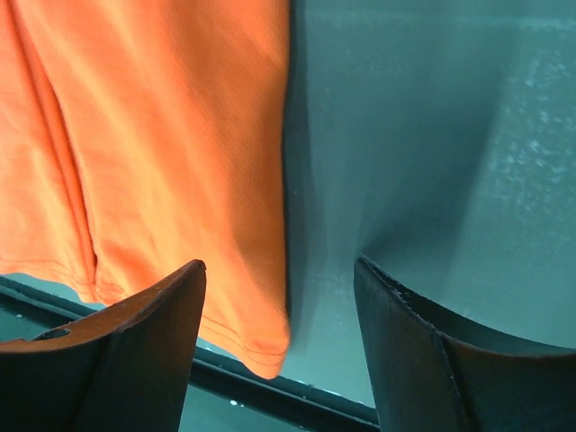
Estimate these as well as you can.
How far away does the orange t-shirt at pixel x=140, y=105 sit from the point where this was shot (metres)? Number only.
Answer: 0.141
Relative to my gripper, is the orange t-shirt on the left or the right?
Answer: left
